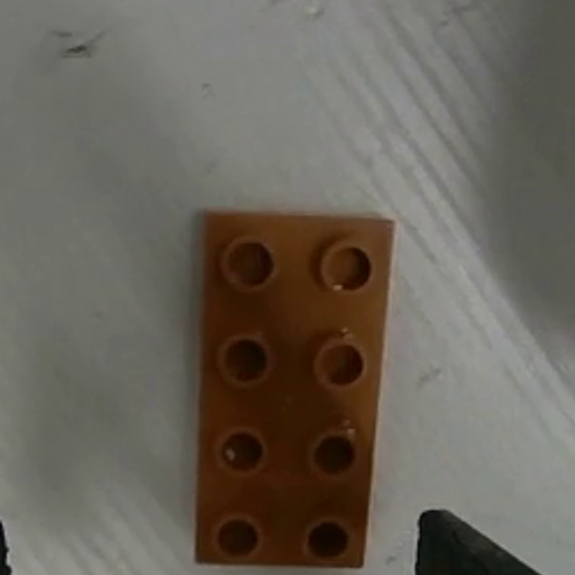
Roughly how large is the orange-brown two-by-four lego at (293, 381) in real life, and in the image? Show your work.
Real size ≈ 6.1 cm
Endpoints: (287, 565), (299, 217)
Size in the image = √((299 - 287)² + (565 - 217)²) = 348 px
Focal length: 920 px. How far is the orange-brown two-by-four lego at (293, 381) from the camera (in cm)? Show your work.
Depth = focal length · real size / size in the image = 920 · 6.1 / 348 = 16.1 cm
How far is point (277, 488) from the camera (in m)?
0.16
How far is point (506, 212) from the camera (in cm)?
15.8
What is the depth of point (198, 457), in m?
0.16
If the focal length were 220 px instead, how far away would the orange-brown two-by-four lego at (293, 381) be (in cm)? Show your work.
Depth = focal length · real size / size in the image = 220 · 6.1 / 348 = 3.9 cm
